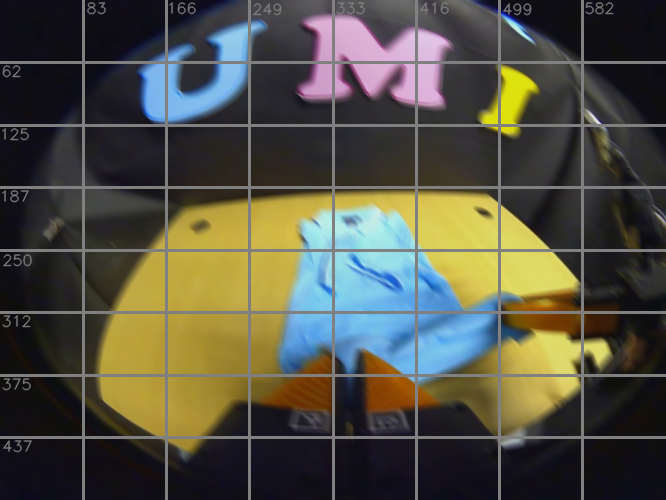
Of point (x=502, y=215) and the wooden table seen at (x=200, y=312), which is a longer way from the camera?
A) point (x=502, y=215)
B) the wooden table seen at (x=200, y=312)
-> A
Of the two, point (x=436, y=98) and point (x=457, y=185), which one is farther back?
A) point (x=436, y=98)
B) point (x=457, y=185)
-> B
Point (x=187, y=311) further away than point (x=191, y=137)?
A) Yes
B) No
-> B
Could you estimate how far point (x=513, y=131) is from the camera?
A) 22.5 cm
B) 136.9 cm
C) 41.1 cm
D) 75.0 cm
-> C
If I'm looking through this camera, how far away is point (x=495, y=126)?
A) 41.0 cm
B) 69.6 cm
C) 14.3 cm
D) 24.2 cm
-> A
